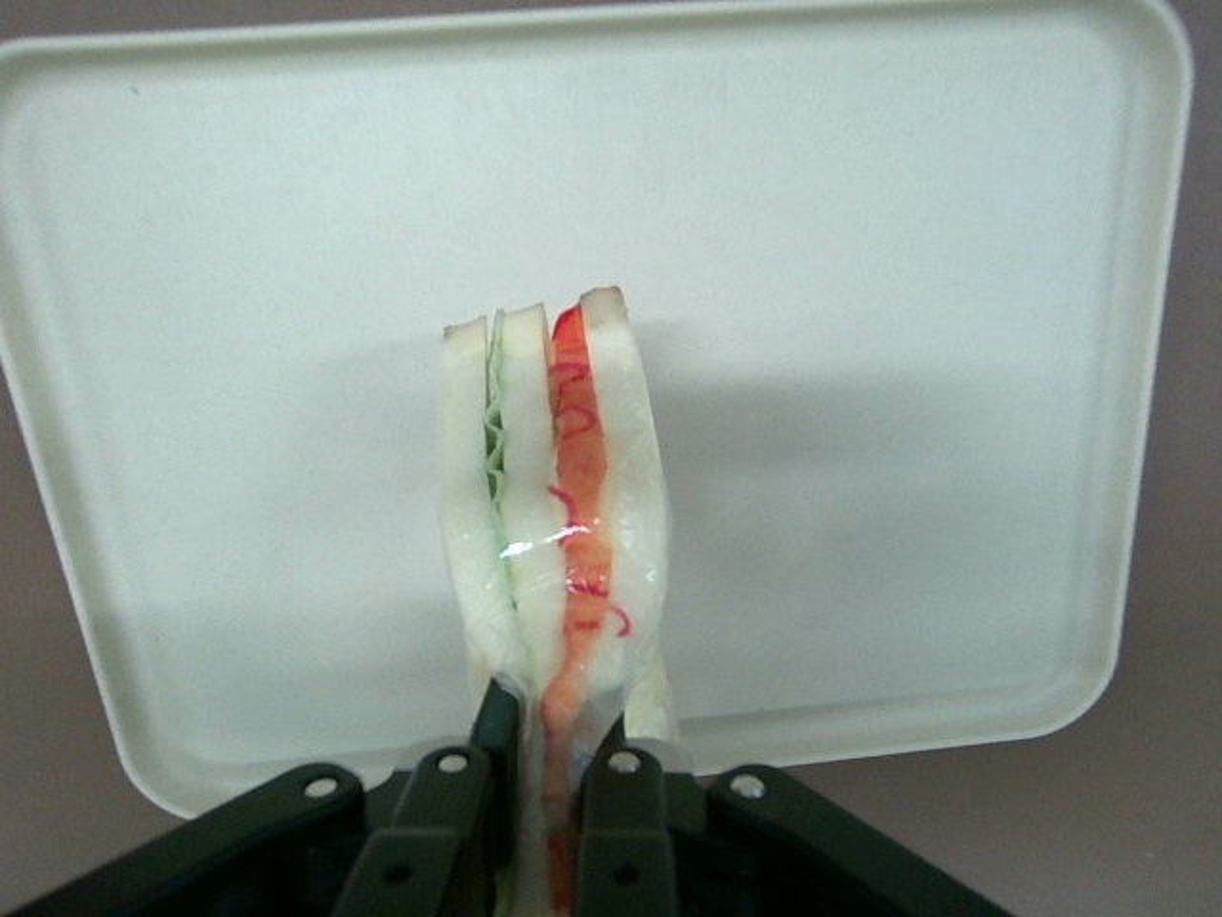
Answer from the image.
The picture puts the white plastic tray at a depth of 25.0 centimeters.
